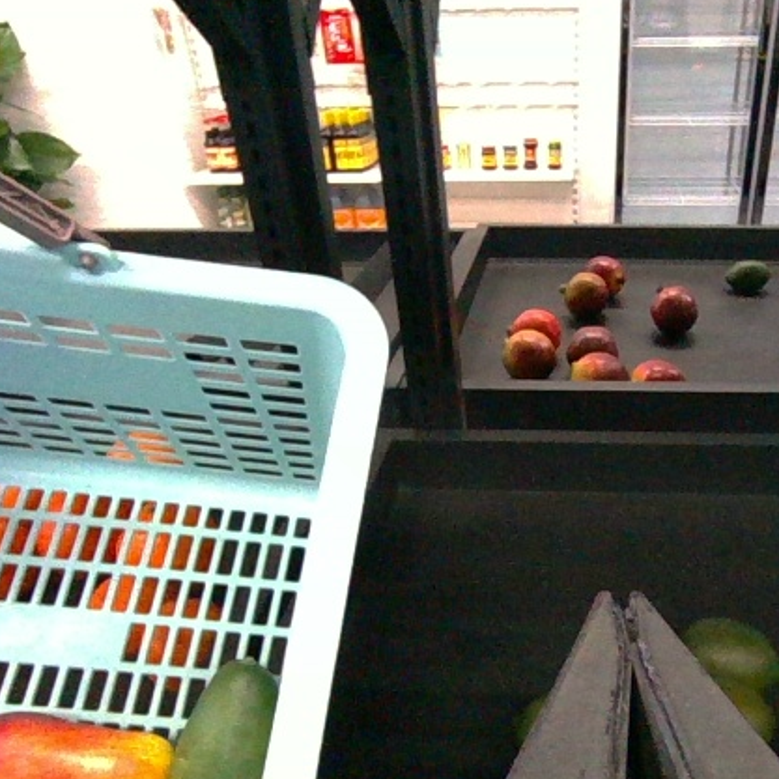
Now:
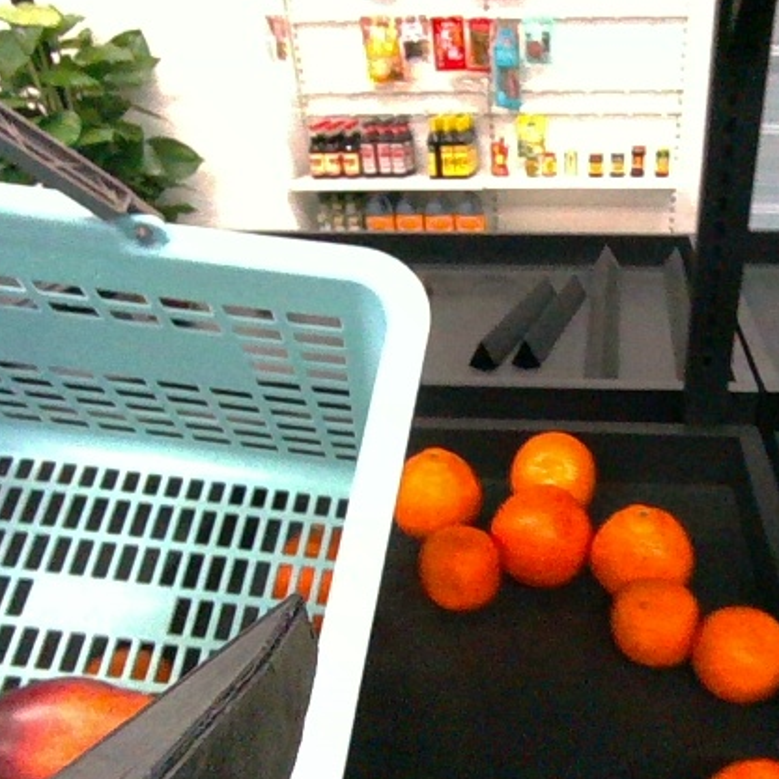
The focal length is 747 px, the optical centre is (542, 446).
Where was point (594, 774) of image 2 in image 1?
out of view
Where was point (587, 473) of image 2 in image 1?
hidden
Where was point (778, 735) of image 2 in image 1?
hidden
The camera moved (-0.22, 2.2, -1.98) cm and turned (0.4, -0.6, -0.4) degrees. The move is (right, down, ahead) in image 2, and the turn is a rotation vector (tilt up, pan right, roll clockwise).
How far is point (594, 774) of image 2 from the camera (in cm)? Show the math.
In image 1: out of view, so can't triangulate
Depth by eye ~ 58.6 cm
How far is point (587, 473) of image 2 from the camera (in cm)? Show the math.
In image 1: hidden, so can't triangulate
Depth by eye ~ 82.2 cm
